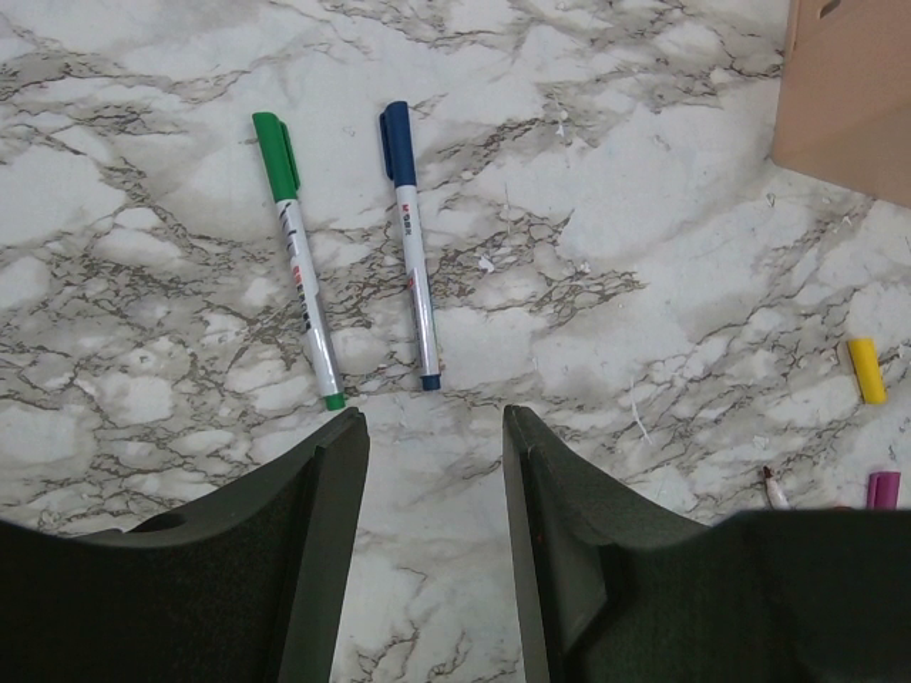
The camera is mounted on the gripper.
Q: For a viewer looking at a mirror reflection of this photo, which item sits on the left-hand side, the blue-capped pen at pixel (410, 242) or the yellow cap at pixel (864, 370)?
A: the yellow cap
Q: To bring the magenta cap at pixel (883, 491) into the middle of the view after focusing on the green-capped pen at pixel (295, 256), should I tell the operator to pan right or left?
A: right
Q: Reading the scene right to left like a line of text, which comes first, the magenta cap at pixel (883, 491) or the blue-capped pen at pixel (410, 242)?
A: the magenta cap
